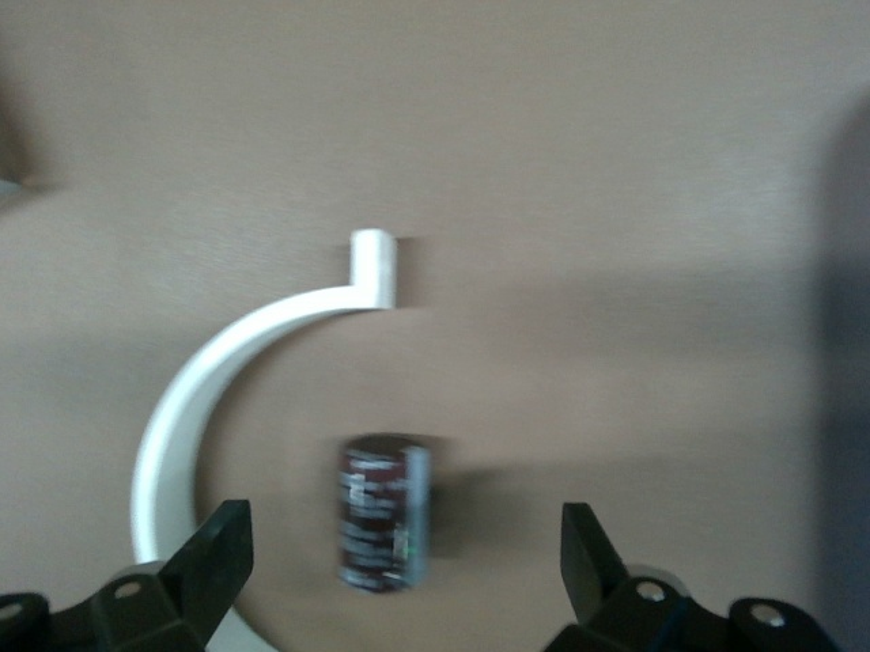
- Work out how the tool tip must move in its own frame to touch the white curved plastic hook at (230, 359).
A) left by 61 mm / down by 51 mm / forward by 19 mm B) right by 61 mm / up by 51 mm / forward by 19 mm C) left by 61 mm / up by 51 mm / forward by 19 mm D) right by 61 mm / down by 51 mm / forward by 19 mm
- C
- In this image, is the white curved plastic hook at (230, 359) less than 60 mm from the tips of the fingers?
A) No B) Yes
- A
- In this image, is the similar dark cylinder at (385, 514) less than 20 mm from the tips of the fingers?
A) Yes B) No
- A
